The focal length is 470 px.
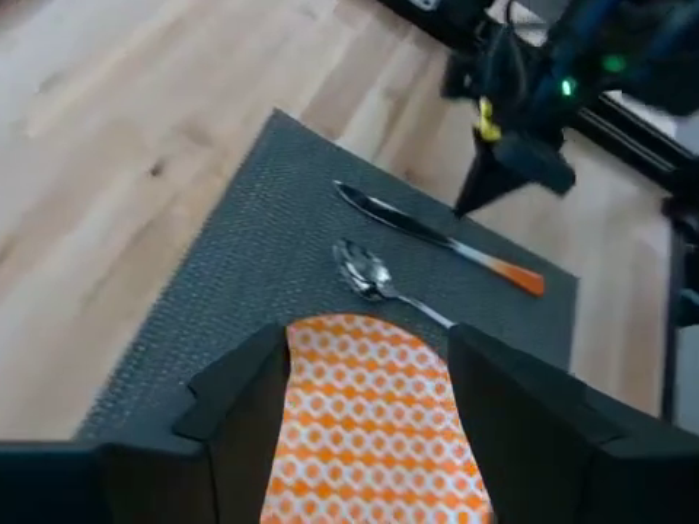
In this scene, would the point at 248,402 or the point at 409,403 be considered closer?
the point at 248,402

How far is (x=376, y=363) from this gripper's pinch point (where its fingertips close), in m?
0.271

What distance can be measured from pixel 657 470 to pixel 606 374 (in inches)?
18.97

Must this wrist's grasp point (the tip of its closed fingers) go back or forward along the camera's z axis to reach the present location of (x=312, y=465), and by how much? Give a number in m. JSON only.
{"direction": "forward", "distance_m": 0.215}

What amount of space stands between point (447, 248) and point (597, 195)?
24.7 cm

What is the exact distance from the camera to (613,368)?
477 mm

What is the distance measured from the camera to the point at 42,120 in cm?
36.6

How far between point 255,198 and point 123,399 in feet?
0.627

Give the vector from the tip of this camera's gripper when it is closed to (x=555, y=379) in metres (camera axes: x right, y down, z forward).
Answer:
(0.030, -0.001, -0.031)

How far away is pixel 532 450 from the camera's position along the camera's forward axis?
0.239 ft

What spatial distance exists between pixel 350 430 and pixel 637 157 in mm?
536

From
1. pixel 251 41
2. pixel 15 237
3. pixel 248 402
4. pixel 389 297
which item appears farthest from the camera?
pixel 251 41

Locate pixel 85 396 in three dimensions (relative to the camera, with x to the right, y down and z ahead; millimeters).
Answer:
(-175, 89, 299)

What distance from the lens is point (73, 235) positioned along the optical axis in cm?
33.8

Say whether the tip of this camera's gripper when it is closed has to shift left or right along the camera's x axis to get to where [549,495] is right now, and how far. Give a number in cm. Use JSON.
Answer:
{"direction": "right", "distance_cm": 2.5}

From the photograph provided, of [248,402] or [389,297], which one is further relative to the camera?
[389,297]

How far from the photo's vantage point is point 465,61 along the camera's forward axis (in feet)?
1.172

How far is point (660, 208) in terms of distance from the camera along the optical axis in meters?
0.619

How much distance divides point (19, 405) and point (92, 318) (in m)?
0.069

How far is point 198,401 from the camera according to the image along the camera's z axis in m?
0.067

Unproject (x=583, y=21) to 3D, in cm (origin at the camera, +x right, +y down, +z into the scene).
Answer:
(15.7, -16.2, 32.6)

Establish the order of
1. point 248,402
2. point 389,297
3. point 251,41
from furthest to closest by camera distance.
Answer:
point 251,41
point 389,297
point 248,402

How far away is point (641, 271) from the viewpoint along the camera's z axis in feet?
1.819

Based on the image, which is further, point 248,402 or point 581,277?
point 581,277

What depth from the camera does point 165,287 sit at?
1.138 feet

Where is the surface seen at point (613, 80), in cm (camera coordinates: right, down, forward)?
(17.5, -12.0, 32.2)

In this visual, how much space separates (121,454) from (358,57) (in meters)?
0.553
